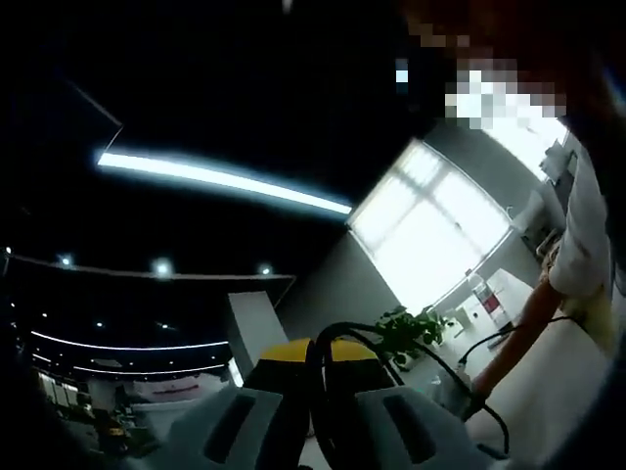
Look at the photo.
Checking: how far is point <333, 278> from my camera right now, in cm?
The depth is 342.7 cm.
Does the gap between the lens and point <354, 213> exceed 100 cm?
Yes.
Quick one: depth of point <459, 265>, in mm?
The depth is 2006 mm.
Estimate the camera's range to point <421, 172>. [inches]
The depth is 96.0 in.
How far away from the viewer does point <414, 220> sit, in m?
Estimated at 2.500 m.
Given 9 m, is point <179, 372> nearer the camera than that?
Yes.
